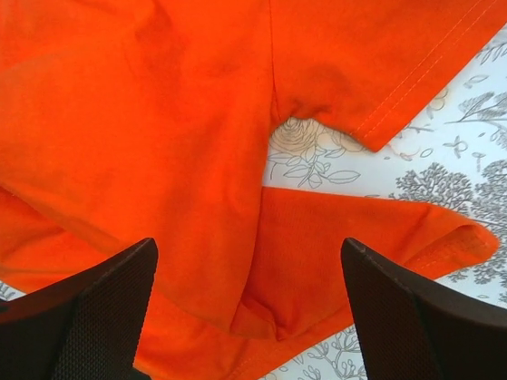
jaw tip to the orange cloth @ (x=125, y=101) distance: 15 centimetres
